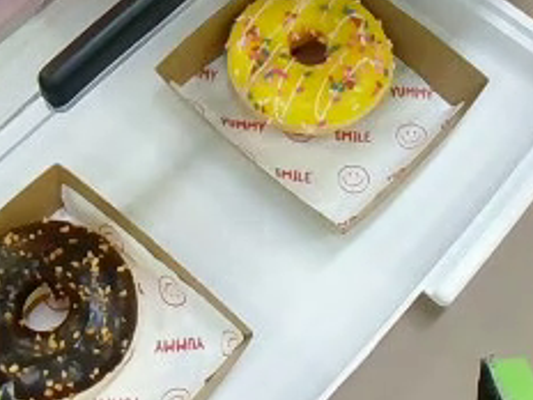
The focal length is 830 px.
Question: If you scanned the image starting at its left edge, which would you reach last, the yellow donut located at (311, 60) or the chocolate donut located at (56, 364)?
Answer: The yellow donut.

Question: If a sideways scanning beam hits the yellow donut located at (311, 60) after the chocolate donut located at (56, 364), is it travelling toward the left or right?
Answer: Right.

